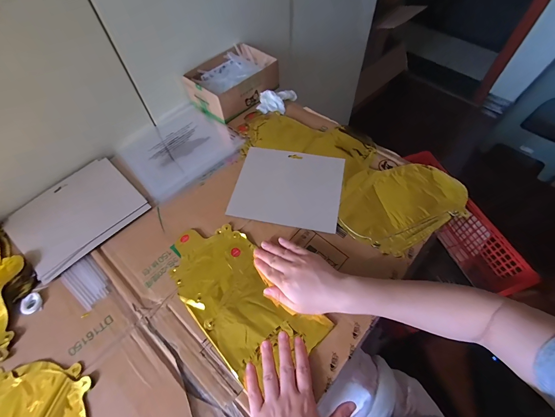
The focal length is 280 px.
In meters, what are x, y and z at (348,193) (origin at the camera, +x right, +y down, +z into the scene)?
(0.130, -0.027, 0.506)

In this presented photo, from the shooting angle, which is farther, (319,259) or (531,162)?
(531,162)

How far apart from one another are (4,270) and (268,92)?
1.939 ft

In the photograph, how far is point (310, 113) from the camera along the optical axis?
638mm

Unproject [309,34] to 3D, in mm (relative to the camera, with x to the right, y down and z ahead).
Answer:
(161, -859, 1370)

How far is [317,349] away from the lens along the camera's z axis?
0.379m

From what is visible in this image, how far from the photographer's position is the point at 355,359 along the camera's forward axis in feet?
1.655

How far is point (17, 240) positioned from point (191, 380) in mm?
395

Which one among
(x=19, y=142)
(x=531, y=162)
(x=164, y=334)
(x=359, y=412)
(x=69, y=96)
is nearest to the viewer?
(x=164, y=334)

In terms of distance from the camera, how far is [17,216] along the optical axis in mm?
505

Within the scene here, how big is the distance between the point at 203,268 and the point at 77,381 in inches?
8.05

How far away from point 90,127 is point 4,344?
16.62 inches

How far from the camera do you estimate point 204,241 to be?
461mm

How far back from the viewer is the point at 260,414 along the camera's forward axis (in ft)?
1.070

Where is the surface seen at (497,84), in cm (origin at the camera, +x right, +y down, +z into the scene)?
(161.2, -90.9, 202.7)

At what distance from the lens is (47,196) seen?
1.738 ft

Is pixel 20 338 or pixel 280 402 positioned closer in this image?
pixel 280 402

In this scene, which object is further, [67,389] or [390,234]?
[390,234]

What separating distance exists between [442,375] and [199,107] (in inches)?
33.86

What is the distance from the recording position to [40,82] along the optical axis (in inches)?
21.46

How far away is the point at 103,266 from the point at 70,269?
0.173ft

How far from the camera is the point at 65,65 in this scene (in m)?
0.564

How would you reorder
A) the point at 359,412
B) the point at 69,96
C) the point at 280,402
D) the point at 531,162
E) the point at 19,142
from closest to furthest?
1. the point at 280,402
2. the point at 359,412
3. the point at 19,142
4. the point at 69,96
5. the point at 531,162
